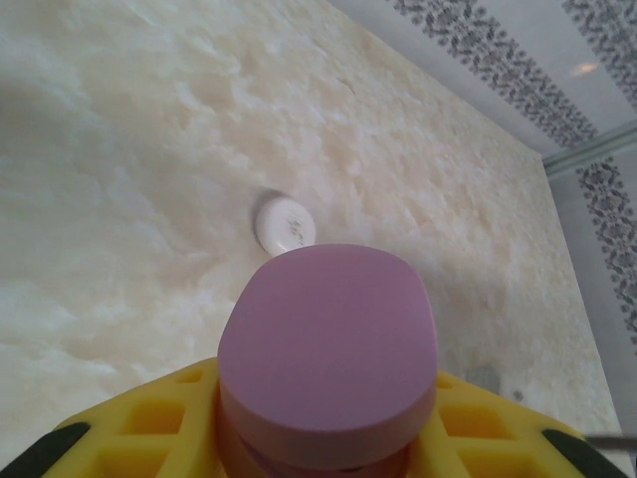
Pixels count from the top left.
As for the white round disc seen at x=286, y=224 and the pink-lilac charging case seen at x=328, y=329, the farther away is the white round disc.
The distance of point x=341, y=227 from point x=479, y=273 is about 9.4 in.
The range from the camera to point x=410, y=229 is 16.7 in.
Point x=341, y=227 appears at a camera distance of 13.9 in.
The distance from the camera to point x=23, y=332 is 7.3 in.
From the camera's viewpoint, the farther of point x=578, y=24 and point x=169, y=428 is point x=578, y=24.
